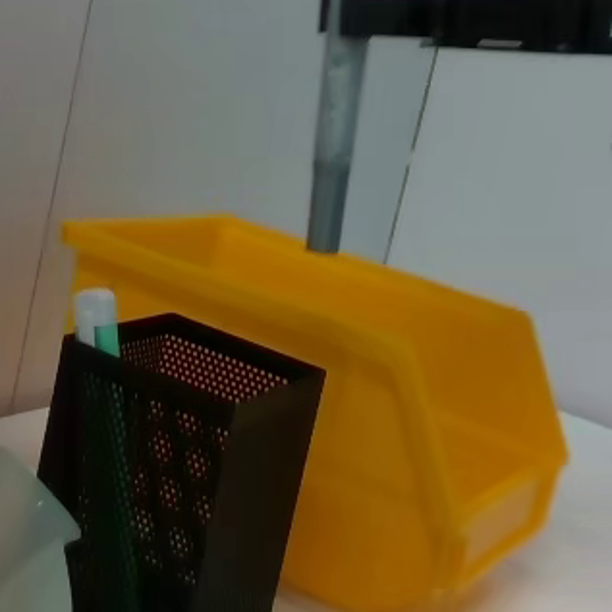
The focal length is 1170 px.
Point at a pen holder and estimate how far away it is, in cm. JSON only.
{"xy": [178, 437], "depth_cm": 38.8}
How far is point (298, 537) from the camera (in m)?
0.493
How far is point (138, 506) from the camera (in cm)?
39.8
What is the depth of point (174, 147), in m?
0.693
